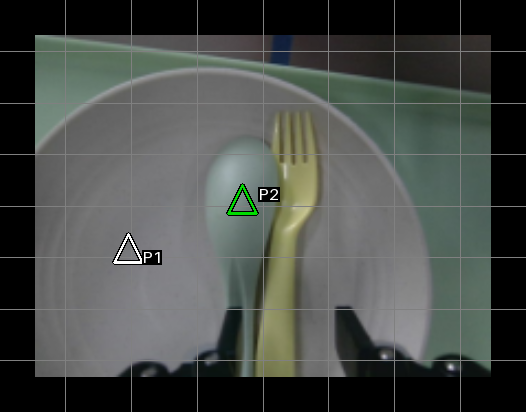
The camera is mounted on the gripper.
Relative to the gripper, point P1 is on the left.
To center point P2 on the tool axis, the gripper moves 0.023 meters to the left and 0.061 meters up.
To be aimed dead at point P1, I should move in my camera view up.
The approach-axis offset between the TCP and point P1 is 0.017 meters.
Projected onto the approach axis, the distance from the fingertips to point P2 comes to 0.010 meters.
